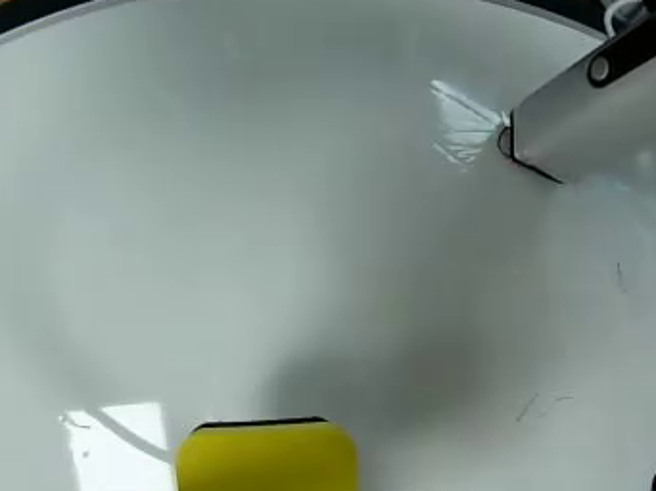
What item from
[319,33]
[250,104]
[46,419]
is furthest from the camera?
[319,33]

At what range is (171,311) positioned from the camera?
0.587 ft

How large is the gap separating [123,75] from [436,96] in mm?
189

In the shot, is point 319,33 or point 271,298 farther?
point 319,33

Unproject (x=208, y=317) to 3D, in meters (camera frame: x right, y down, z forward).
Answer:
(-0.056, 0.033, 0.181)

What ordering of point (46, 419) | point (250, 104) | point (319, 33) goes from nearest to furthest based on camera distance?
point (46, 419) < point (250, 104) < point (319, 33)

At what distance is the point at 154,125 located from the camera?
20.4 cm

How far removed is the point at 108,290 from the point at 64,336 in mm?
34

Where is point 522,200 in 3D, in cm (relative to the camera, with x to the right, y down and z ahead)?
(11.9, -3.3, 22.8)

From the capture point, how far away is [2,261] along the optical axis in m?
0.17

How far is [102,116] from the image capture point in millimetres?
201

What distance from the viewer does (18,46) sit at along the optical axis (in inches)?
8.25

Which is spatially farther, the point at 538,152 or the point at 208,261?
the point at 538,152

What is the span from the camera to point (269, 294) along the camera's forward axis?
18.9cm

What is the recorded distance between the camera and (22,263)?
17.2 centimetres

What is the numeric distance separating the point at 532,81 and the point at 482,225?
141 millimetres

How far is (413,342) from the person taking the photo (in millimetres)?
194

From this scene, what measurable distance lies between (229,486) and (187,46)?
239mm

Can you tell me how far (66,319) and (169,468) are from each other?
9.2 centimetres

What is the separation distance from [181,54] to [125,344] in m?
0.17

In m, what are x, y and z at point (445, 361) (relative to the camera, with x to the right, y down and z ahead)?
(0.061, 0.056, 0.194)

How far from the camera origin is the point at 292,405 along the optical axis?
0.18 meters

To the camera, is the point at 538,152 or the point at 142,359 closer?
the point at 142,359
